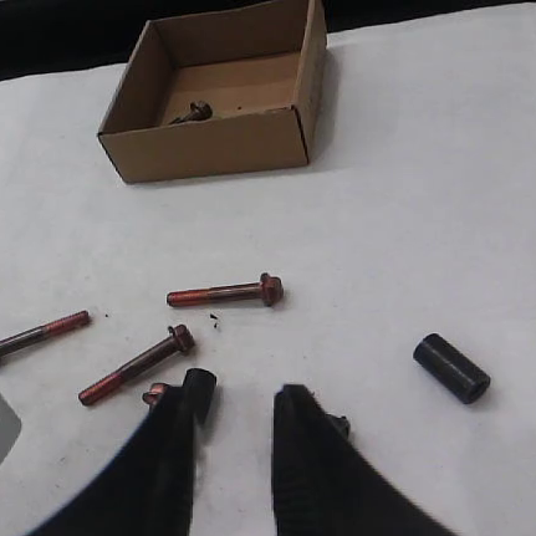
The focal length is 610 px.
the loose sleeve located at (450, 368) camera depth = 29.5 centimetres
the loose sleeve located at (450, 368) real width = 1.8 centimetres
